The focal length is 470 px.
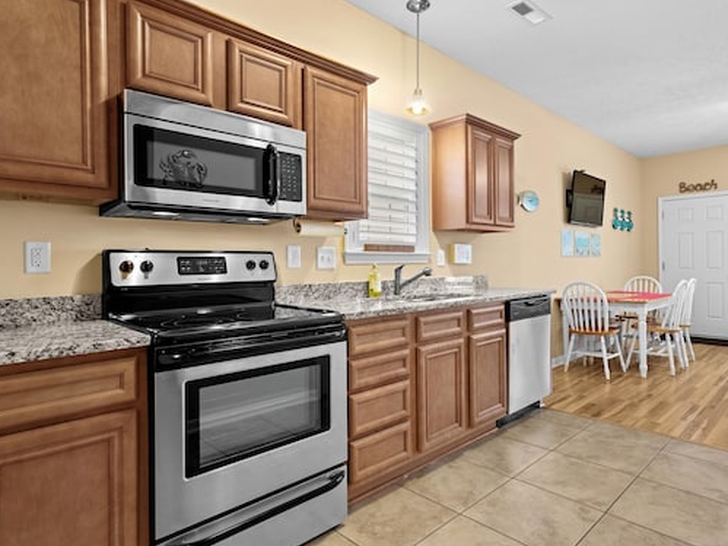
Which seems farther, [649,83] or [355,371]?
[649,83]

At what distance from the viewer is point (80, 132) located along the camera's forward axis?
5.50 ft

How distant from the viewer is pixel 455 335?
8.61ft

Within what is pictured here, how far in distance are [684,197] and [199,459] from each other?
7112 mm

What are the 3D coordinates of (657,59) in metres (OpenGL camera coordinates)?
(2.32, 1.69, -3.52)

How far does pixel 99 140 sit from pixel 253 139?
22.8 inches

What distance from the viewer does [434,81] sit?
11.2 ft

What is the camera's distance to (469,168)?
3.23 metres

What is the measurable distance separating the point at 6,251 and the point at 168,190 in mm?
600

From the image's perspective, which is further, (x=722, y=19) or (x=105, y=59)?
(x=722, y=19)

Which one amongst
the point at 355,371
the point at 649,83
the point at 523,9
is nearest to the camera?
the point at 355,371

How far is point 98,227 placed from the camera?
1967 mm

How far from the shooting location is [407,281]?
121 inches

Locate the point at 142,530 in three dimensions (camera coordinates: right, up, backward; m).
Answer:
(-0.69, -0.80, -1.52)

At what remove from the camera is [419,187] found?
3.37 meters

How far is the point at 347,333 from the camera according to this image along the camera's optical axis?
2.06 meters

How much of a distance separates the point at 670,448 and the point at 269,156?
2.75 metres

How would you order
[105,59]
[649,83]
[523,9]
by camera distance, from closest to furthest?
[105,59] → [523,9] → [649,83]

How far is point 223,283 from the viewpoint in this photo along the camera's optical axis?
2.22m

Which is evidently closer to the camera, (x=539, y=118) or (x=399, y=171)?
(x=399, y=171)

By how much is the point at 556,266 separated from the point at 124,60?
4.27 meters

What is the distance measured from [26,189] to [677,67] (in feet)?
14.6

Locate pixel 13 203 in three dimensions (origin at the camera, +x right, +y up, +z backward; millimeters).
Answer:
(-1281, 256, -1787)
